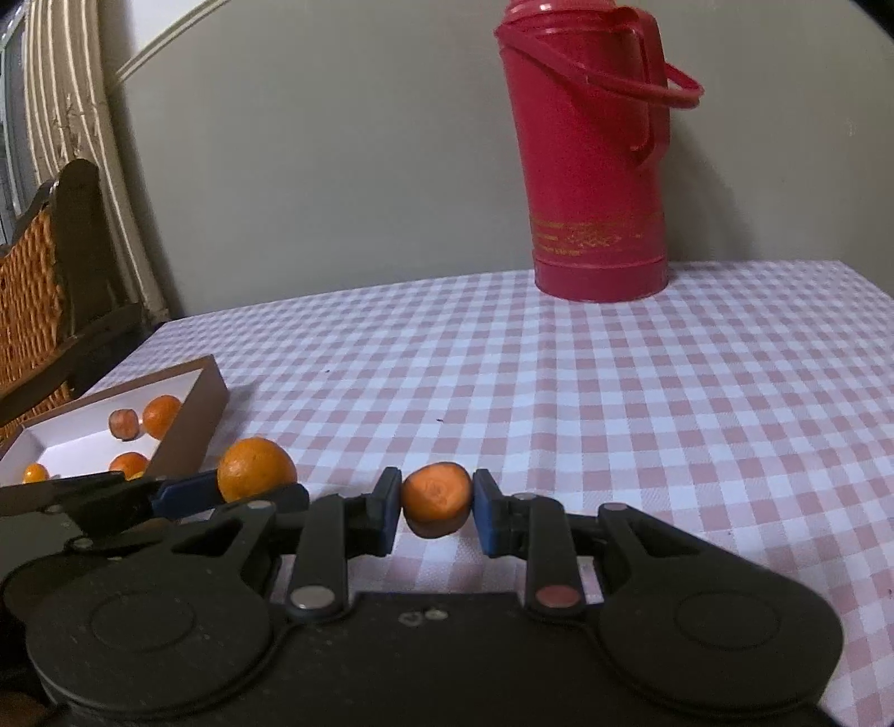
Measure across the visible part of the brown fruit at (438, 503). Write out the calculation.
Real size: about 2.4 cm
Edge pixels: (429, 465), (446, 534)
Size in pixels = sqrt((446 - 429)^2 + (534 - 465)^2) = 71 px
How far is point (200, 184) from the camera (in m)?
0.570
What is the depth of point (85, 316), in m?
0.559
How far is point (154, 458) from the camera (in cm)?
21.4
